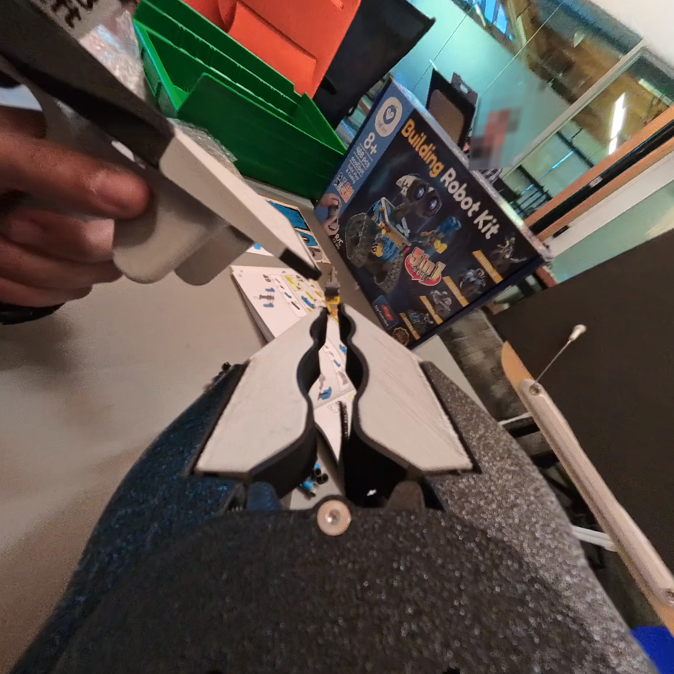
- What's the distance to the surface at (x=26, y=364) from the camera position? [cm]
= 17.0
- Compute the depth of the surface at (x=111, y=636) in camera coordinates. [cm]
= 3.9
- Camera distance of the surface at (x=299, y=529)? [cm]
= 5.0
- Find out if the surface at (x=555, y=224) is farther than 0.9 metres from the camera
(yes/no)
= yes
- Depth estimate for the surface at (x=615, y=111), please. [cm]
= 315.7
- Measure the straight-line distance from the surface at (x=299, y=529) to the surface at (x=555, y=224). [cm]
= 263.6
